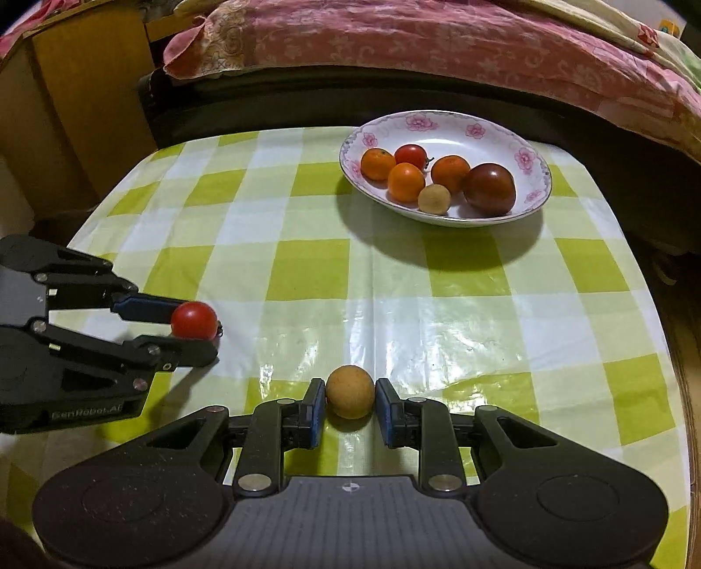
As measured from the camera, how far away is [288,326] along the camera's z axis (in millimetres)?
201

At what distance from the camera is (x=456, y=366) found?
177 mm

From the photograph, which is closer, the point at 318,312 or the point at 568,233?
the point at 318,312

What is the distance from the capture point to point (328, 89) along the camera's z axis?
305 mm

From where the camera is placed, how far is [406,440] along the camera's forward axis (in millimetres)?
97

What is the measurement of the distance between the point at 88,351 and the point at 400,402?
133mm

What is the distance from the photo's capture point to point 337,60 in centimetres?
28.2

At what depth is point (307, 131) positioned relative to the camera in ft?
1.069

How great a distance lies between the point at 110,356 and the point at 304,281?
136 mm

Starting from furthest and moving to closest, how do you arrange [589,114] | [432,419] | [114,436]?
[589,114]
[114,436]
[432,419]

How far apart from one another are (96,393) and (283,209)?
0.211 m

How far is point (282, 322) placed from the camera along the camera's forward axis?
0.664ft

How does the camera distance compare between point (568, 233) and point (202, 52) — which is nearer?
point (568, 233)

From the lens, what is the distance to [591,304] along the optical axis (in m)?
0.187

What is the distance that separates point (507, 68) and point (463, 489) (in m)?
0.386

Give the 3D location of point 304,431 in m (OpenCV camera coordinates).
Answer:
(-0.015, 0.038, 0.094)

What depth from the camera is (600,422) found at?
14.1 cm

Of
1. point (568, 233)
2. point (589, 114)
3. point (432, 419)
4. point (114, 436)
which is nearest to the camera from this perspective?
point (432, 419)

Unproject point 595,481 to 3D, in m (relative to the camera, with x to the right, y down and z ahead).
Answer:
(0.049, 0.035, 0.045)

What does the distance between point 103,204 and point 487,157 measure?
44.9cm

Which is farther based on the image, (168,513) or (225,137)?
(225,137)

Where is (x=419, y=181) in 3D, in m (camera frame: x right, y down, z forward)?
(0.051, -0.098, 0.233)

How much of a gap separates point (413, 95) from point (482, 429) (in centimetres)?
34.4
